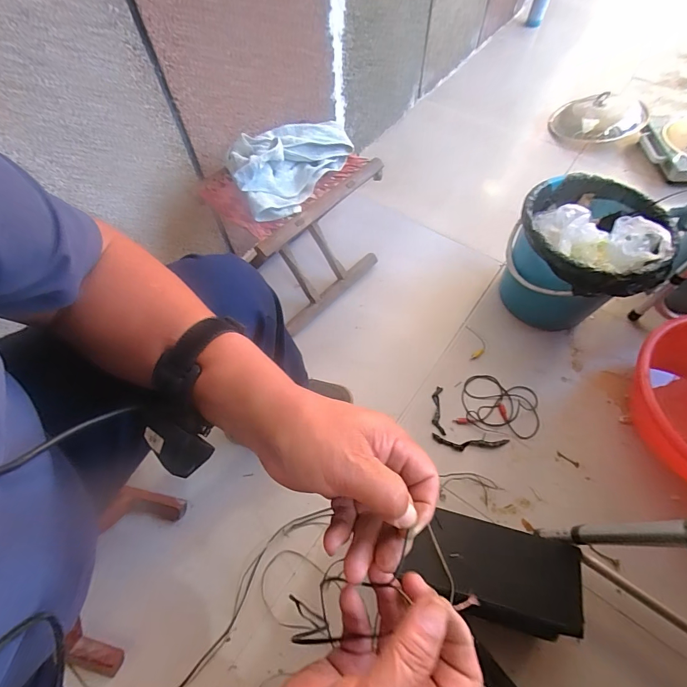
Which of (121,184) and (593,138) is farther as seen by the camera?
(593,138)

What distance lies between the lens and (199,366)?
266 mm

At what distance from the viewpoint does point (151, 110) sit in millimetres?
636

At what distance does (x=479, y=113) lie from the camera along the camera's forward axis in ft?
4.225

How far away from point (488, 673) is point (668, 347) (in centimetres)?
74.5

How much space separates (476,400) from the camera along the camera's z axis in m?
0.813

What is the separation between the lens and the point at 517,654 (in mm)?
583

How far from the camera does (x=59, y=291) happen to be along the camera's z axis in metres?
0.255

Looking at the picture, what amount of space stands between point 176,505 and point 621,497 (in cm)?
83.0

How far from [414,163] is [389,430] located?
1483mm

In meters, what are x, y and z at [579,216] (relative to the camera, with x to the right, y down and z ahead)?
(0.445, -0.241, 0.706)

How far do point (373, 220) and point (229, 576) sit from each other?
0.917 meters

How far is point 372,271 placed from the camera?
3.207ft

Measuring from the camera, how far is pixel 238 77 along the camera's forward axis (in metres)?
0.755

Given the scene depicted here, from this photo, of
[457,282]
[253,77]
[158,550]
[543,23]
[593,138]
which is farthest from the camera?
[543,23]

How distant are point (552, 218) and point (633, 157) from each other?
0.667 metres

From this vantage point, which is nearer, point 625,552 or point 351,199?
point 625,552

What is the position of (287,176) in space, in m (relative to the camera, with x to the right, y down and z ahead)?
(-0.109, -0.326, 0.716)

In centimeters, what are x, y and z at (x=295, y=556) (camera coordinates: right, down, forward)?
(-8.9, 38.8, 68.1)

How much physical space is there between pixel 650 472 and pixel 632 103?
1.032 m

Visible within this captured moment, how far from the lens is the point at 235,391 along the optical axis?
0.840 ft

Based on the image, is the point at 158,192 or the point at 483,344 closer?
the point at 158,192

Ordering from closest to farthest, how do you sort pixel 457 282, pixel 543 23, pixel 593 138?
pixel 457 282 < pixel 593 138 < pixel 543 23
